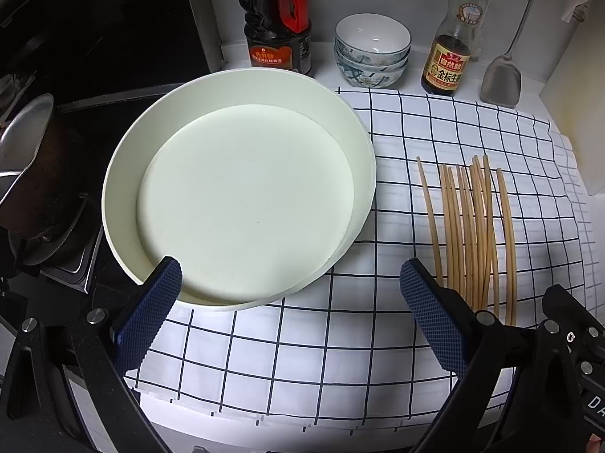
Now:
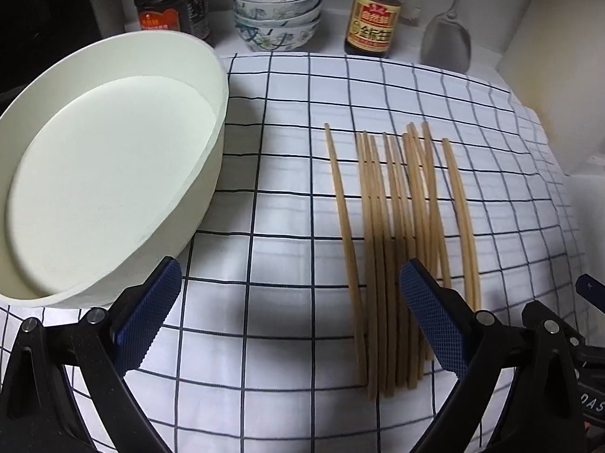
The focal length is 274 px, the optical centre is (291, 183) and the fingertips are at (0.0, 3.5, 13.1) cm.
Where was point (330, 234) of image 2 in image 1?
[424, 241]
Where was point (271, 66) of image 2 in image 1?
[372, 103]
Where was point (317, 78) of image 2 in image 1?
[408, 116]
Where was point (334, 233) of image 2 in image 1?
[427, 241]
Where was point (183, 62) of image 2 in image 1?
[308, 101]
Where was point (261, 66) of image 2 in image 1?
[363, 103]
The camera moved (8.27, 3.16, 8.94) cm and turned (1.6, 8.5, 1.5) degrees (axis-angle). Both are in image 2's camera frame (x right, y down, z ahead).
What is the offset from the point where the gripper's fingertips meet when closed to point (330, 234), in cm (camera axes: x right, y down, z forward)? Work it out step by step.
Match in image 1: (424, 241)
Lens distortion: too large to triangulate
Estimated depth ~ 21.4 cm
Right of the camera = (x - centre x) * depth / focal length = (330 - 291) * 21.4 / 274 = 3.0 cm
Down from the camera = (y - centre y) * depth / focal length = (234 - 183) * 21.4 / 274 = 4.0 cm
Offset = (right, down, depth) - fingertips = (3.0, 4.0, 21.4) - (0.0, 3.5, 13.1) = (3.0, 0.5, 8.3) cm
Between the fingers? no
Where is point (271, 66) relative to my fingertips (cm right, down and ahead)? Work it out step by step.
Match in image 1: (372, 103)
Lens distortion: too large to triangulate
Estimated depth ~ 30.6 cm
Right of the camera ~ -2.4 cm
Down from the camera ~ -14.0 cm
Offset = (right, down, depth) - fingertips = (-2.4, -14.0, 30.6) - (0.0, 3.5, 13.1) = (-2.4, -17.5, 17.5) cm
Between the fingers? no
